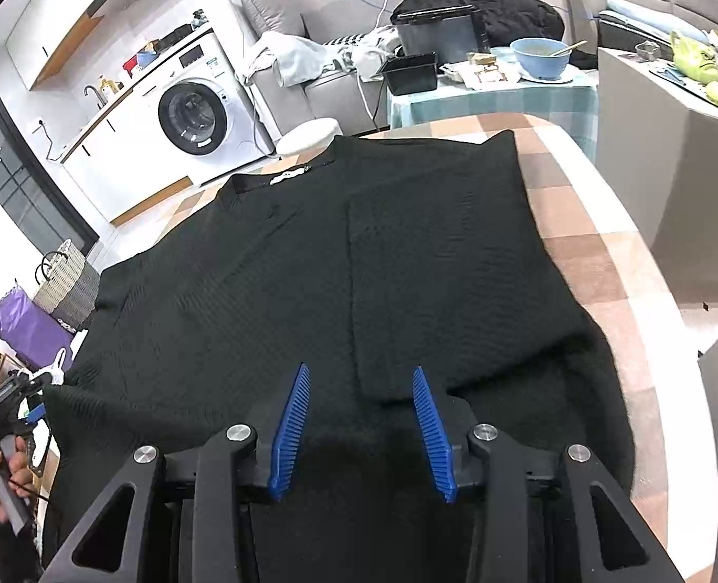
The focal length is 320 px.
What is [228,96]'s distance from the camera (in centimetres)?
157.2

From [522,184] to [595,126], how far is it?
81.2 cm

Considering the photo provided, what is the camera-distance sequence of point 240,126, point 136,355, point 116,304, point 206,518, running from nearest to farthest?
point 206,518 → point 136,355 → point 116,304 → point 240,126

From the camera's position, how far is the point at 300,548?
0.15m

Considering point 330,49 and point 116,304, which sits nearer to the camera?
point 116,304

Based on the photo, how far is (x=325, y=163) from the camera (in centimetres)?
40.5

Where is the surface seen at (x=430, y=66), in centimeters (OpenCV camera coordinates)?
(20.0, -63.6, 72.6)

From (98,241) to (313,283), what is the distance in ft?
10.97

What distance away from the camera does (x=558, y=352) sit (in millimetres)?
162

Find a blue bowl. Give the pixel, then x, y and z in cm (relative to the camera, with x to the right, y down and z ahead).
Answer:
(540, 57), at (50.8, -65.6, 60.9)

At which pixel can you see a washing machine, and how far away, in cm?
(194,115), 172.2 cm

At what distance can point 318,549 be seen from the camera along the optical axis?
0.14m

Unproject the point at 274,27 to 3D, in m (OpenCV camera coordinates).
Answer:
(-0.500, -1.555, 1.361)

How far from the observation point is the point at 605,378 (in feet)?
0.47

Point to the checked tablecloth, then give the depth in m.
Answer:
(603, 246), 0.214 m

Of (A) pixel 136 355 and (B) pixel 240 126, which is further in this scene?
(B) pixel 240 126

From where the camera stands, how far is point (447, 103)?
2.395ft

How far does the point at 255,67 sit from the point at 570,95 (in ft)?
4.49

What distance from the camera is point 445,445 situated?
0.247ft

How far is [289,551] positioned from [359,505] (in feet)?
0.20
